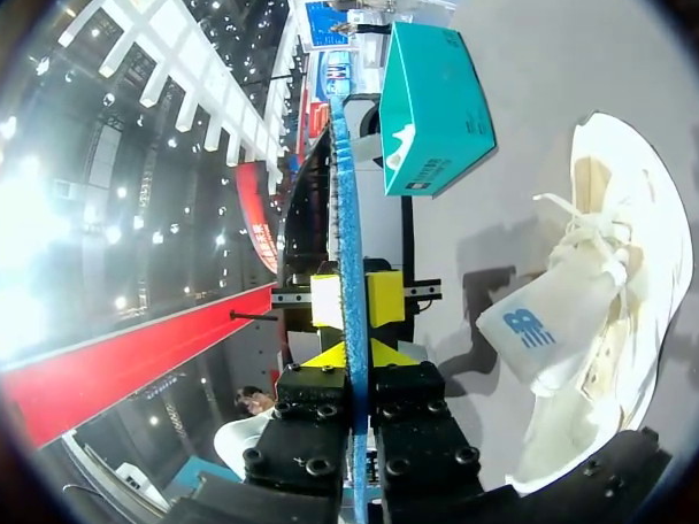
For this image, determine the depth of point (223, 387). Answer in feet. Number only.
17.5
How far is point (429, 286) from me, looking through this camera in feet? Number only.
0.6
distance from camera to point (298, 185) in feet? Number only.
8.4
